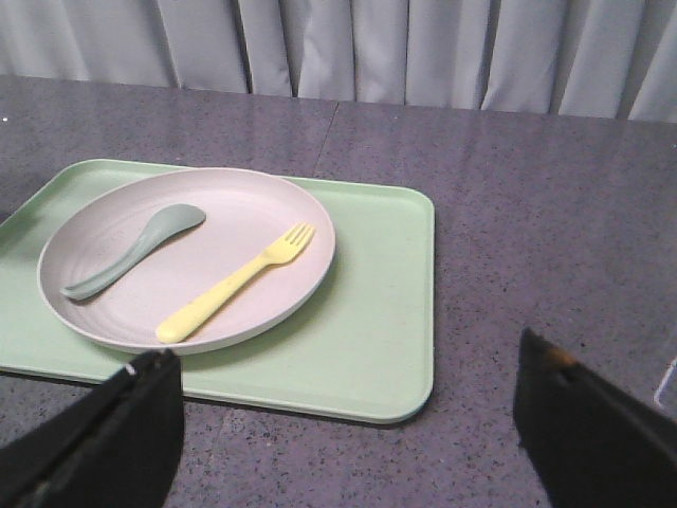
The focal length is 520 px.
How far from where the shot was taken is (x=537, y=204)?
1.703 feet

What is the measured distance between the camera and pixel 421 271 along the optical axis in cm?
43.2

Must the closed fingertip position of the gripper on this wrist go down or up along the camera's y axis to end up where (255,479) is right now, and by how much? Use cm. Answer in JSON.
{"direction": "down", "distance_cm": 10.1}

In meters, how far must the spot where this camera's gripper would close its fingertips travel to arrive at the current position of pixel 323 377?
0.24

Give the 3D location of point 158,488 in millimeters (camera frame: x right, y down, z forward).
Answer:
(-35, 48, 103)

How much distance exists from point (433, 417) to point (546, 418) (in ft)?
0.78

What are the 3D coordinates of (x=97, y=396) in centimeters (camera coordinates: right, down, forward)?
(-4.1, 2.7, 9.1)

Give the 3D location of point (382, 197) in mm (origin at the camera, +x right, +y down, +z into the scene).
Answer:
(47, -44, 520)

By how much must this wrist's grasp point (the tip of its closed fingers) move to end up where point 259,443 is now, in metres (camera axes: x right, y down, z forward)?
(-0.048, 0.087, 0.193)

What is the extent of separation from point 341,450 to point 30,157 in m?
0.49

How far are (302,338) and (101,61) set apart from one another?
1.928ft

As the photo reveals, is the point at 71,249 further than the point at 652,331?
Yes

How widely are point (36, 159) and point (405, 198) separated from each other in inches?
16.03

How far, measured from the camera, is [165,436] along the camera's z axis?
10.6cm

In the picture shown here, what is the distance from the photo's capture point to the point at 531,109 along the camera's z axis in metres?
0.70

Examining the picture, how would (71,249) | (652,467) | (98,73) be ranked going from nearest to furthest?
(652,467)
(71,249)
(98,73)

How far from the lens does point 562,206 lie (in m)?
0.52

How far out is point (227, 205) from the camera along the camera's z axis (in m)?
0.49

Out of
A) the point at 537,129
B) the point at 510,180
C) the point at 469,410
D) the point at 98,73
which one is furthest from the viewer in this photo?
the point at 98,73

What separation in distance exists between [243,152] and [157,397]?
52.1cm

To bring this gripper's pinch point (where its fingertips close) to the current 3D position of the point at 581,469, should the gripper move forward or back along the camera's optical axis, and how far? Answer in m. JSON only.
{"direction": "back", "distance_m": 0.028}

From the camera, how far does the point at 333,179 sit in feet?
1.82

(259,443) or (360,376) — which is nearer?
(259,443)

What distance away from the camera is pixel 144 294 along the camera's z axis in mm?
403

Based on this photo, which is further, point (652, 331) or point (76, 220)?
point (76, 220)

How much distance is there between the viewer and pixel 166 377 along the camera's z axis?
106 millimetres

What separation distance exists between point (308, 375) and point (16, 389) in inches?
7.39
